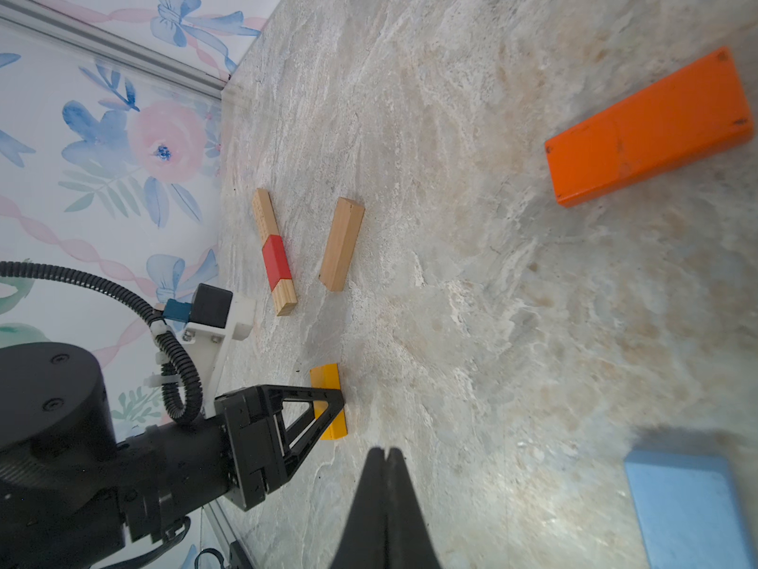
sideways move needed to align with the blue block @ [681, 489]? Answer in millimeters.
Right by 105 millimeters
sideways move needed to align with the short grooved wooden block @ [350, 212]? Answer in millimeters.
Left by 35 millimeters
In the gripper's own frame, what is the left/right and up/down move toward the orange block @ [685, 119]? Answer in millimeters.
Right by 108 millimeters and up by 86 millimeters
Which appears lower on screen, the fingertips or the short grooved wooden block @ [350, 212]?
The fingertips
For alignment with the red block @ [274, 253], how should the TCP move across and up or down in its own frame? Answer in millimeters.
Left by 138 millimeters and down by 51 millimeters
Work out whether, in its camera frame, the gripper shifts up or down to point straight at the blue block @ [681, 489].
Down
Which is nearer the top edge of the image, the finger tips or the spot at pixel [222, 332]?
The spot at pixel [222, 332]
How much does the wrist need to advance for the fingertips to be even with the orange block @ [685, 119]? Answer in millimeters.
68 millimeters
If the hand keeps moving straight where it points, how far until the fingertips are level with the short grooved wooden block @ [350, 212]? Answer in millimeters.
206 millimeters
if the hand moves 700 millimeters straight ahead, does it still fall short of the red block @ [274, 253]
No
